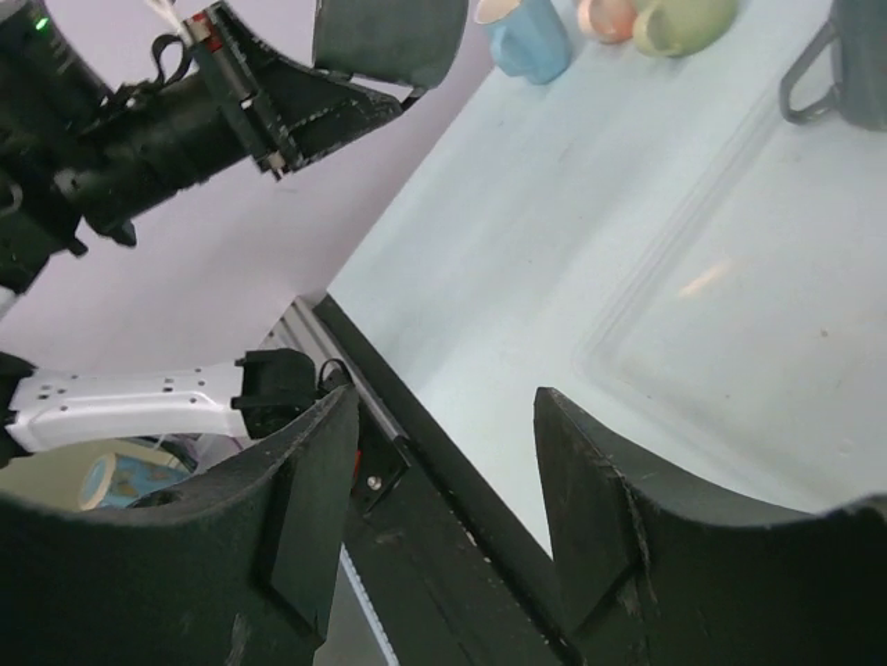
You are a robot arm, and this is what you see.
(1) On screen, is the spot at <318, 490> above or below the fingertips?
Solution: below
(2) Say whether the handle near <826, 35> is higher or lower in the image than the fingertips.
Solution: higher
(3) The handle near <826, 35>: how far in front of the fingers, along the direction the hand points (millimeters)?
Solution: ~315mm
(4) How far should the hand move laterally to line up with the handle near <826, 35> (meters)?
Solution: right 0.262m
